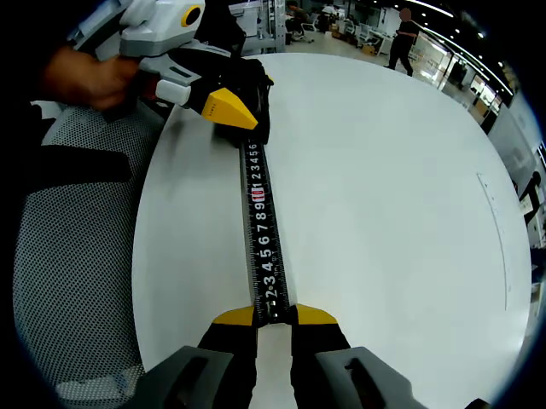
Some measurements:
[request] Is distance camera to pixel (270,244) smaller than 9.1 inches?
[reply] Yes
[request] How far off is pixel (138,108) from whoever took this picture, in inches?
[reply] 7.4 inches
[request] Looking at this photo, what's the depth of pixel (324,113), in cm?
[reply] 20.6 centimeters
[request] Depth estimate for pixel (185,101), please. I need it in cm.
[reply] 12.5 centimeters
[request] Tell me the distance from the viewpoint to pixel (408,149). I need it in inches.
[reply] 7.3 inches
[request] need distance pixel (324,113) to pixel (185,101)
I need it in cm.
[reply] 17.1 centimeters
